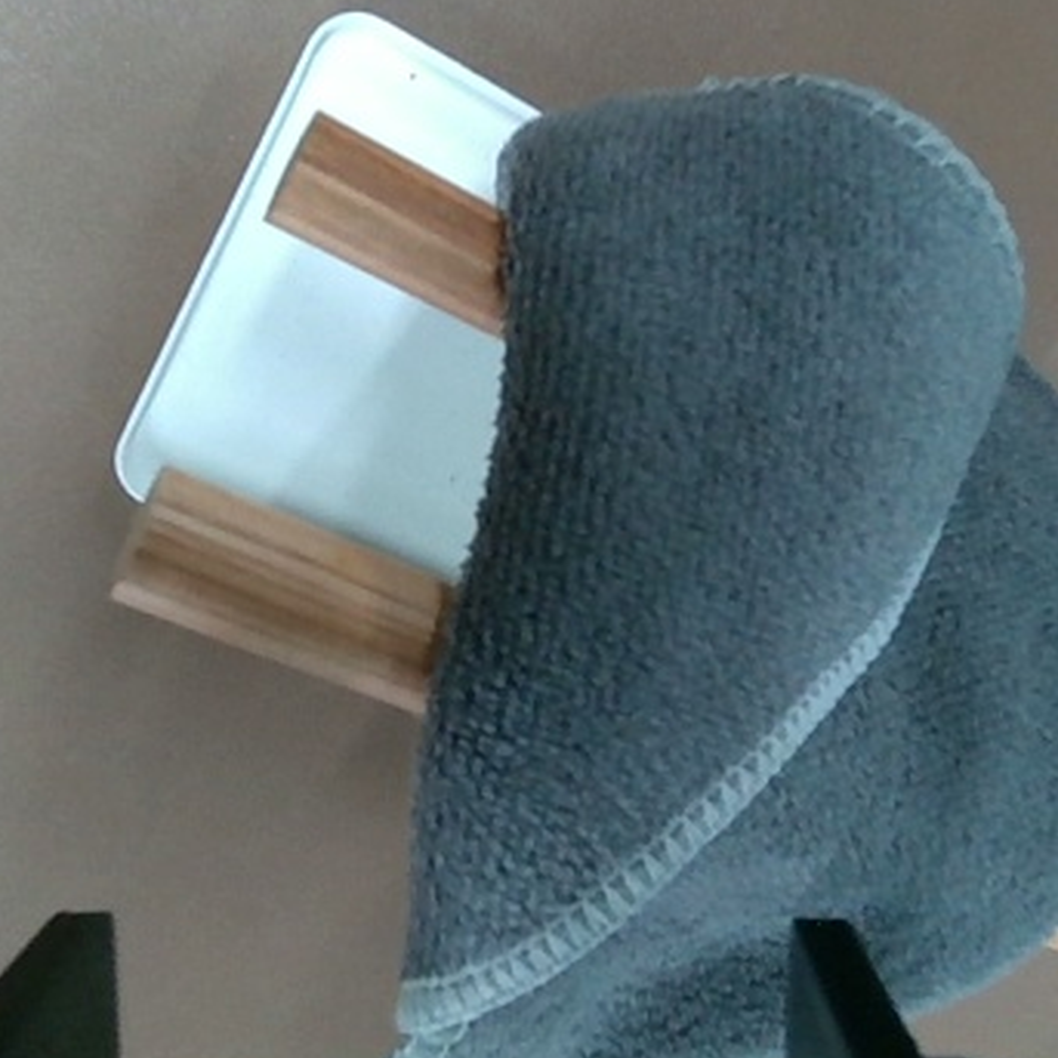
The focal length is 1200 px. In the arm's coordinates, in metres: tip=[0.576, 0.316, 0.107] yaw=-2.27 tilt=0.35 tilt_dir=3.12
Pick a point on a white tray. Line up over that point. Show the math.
White tray: pixel (313, 390)
Spot straight below the gripper: (455, 946)
Error right in the picture ≈ -0.008 m
Error up in the picture ≈ 0.050 m
Picture right, in the arm's axes = (cos(yaw), sin(yaw)) = (cos(-2.27), sin(-2.27)) = (-0.644, -0.765)
Picture up, in the arm's axes = (-sin(yaw), cos(yaw)) = (0.765, -0.644)
Move = error right * picture right + error up * picture up = -0.008 * (-0.644, -0.765) + 0.050 * (0.765, -0.644) = (0.043, -0.026) m
Target = tip + move = (0.576, 0.316) + (0.043, -0.026) = (0.619, 0.290) m
Distance to move = sqrt(0.043^2 + (-0.026)^2) = 0.050 m
Lined up already (within 0.02 m)? 0.050 >= 0.02, so no
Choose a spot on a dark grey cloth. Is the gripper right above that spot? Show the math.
Dark grey cloth: pixel (825, 618)
Spot straight below the gripper: (455, 946)
Error right in the picture ≈ 0.041 m
Error up in the picture ≈ 0.055 m
Picture right, in the arm's axes = (cos(yaw), sin(yaw)) = (cos(-2.27), sin(-2.27)) = (-0.644, -0.765)
Picture up, in the arm's axes = (-sin(yaw), cos(yaw)) = (0.765, -0.644)
Move = error right * picture right + error up * picture up = 0.041 * (-0.644, -0.765) + 0.055 * (0.765, -0.644) = (0.016, -0.067) m
Target = tip + move = (0.576, 0.316) + (0.016, -0.067) = (0.592, 0.249) m
Distance to move = sqrt(0.016^2 + (-0.067)^2) = 0.069 m
Lined up (within 0.02 m)? 0.069 >= 0.02, so no
